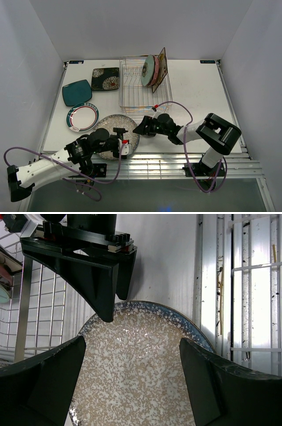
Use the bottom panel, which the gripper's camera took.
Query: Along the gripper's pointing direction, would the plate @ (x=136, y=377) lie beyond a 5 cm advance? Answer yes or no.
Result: No
